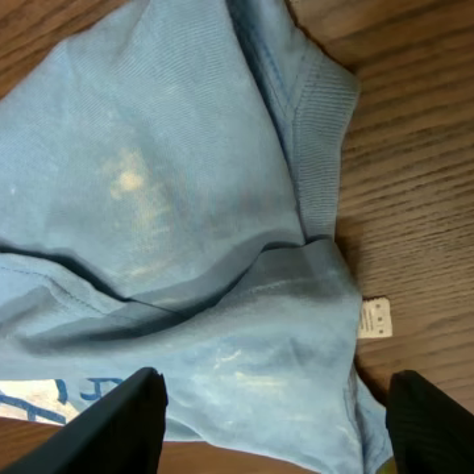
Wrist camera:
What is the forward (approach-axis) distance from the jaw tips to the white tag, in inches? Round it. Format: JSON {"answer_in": 4}
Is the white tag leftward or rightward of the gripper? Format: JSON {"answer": "right"}
